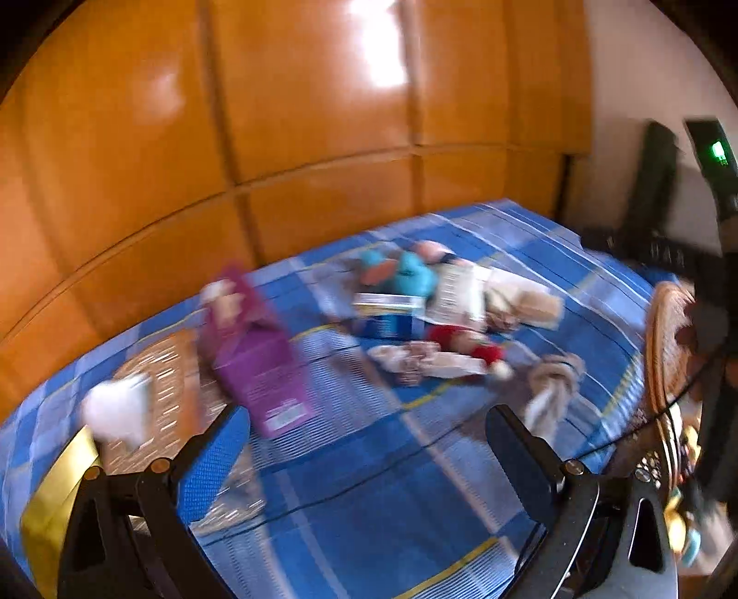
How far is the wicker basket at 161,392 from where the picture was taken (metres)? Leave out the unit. 0.17
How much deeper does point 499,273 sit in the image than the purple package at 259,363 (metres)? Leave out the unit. 0.20
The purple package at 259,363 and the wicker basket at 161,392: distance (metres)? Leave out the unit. 0.09
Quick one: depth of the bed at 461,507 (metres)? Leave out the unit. 0.19
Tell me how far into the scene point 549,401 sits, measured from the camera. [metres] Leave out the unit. 0.22
